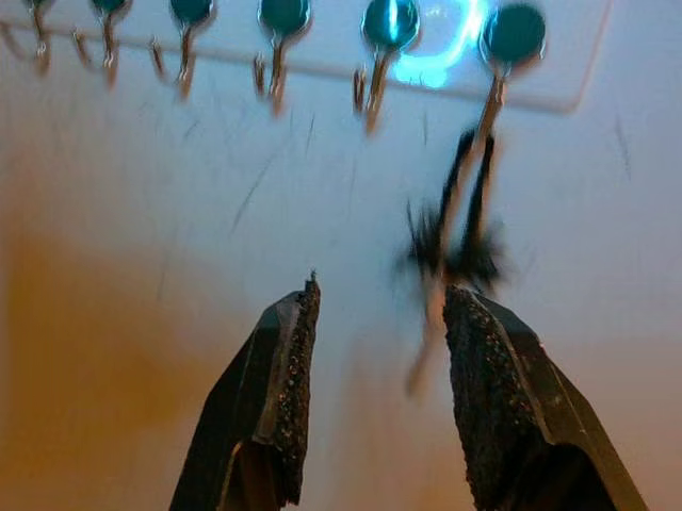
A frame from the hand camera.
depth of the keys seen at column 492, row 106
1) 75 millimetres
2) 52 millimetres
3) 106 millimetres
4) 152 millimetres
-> 4) 152 millimetres
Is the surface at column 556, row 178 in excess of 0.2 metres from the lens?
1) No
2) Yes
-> 1) No
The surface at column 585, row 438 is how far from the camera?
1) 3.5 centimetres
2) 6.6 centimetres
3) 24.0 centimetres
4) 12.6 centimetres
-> 2) 6.6 centimetres
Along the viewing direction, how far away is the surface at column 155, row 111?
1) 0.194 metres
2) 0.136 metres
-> 1) 0.194 metres
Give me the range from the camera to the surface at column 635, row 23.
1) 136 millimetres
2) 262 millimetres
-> 1) 136 millimetres
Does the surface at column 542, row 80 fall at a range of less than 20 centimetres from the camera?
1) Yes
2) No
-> 1) Yes
